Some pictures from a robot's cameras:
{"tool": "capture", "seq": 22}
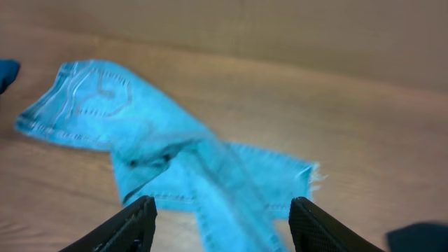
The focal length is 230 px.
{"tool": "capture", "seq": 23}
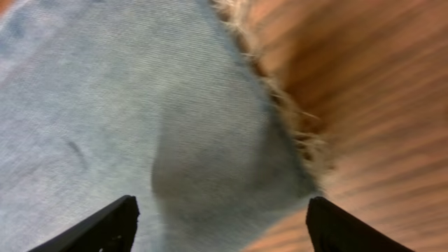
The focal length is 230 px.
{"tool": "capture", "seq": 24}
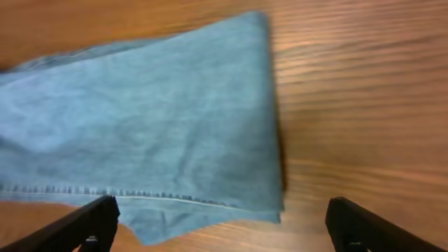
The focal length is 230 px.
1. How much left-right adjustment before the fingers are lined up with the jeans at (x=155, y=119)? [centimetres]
left by 8.0 centimetres
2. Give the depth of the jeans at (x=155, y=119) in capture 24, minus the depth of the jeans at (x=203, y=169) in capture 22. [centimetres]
-23.9 centimetres
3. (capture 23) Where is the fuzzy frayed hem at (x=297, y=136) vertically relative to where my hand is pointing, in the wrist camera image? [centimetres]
up by 2.3 centimetres
